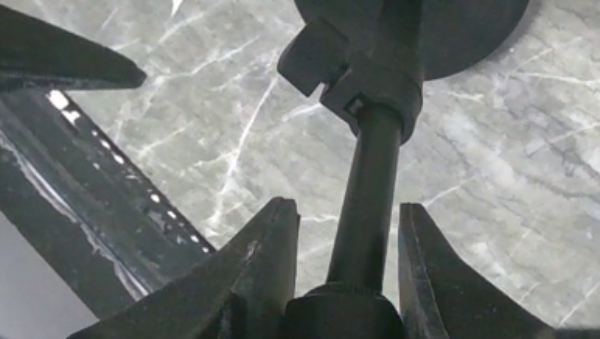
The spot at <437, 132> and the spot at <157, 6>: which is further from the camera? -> The spot at <157, 6>.
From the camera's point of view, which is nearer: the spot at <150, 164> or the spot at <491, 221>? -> The spot at <491, 221>.
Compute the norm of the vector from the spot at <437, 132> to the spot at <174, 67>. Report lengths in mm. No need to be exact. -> 174 mm.
